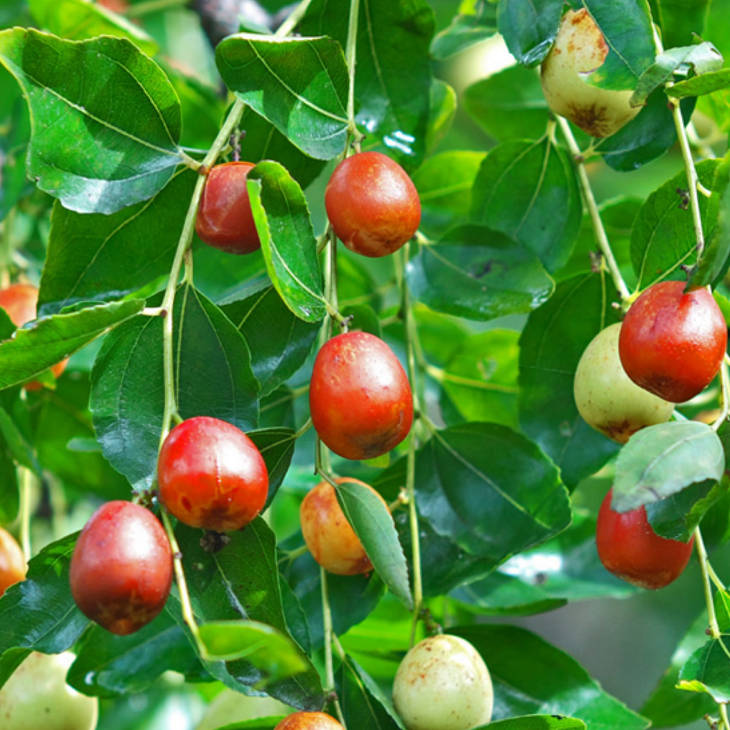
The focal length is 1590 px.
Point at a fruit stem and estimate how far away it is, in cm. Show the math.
Location: (594, 212)
Edge pixels: (561, 117), (625, 302)
Size in the image = sqrt((625 - 561)^2 + (302 - 117)^2) = 196 px
True size ≈ 4.8 cm
Depth = focal length * true size / size in the image = 1590 * 4.8 / 196 = 38.9 cm
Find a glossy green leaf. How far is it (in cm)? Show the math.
Location: (558, 373)
Edge pixels: (563, 480), (569, 278)
Size in the image = sqrt((569 - 563)^2 + (480 - 278)^2) = 202 px
True size ≈ 5.0 cm
Depth = focal length * true size / size in the image = 1590 * 5.0 / 202 = 39.4 cm
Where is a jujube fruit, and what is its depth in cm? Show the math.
Location: (121, 568)
Edge pixels: (119, 635), (125, 502)
Size in the image = sqrt((125 - 119)^2 + (635 - 502)^2) = 133 px
True size ≈ 2.4 cm
Depth = focal length * true size / size in the image = 1590 * 2.4 / 133 = 28.7 cm
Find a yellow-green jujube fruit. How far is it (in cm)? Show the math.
Location: (570, 85)
Edge pixels: (563, 15), (603, 136)
Size in the image = sqrt((603 - 563)^2 + (136 - 15)^2) = 127 px
True size ≈ 2.8 cm
Depth = focal length * true size / size in the image = 1590 * 2.8 / 127 = 35.1 cm
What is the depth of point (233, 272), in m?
0.459
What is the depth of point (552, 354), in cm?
39.5
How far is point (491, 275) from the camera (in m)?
0.403
